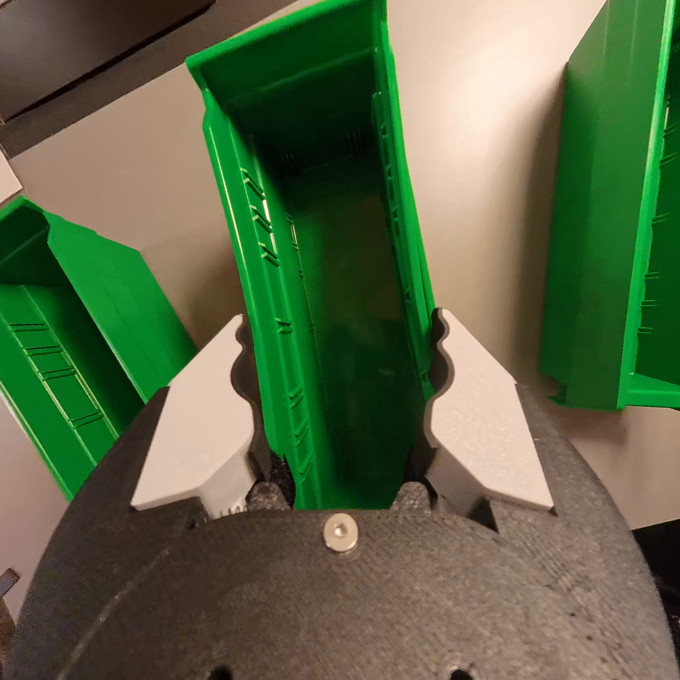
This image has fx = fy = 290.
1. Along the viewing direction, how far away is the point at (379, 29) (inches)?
Around 5.3 inches
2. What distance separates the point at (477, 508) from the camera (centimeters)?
Around 6.1 centimeters
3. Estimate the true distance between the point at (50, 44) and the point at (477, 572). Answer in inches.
Around 20.1 inches
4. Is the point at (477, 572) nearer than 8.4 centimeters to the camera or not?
Yes
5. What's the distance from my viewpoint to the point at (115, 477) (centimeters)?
Around 6.3 centimeters
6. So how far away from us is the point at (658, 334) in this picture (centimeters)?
Around 23.4 centimeters
